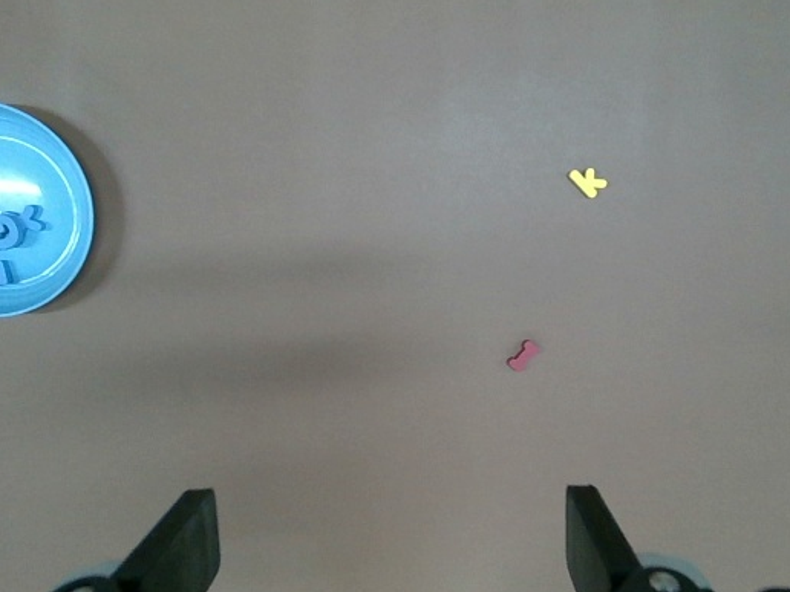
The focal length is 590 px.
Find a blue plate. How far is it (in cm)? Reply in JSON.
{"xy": [16, 198], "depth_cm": 55.2}
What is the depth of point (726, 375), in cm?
61.0
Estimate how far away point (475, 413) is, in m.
0.605
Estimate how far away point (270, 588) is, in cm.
62.6
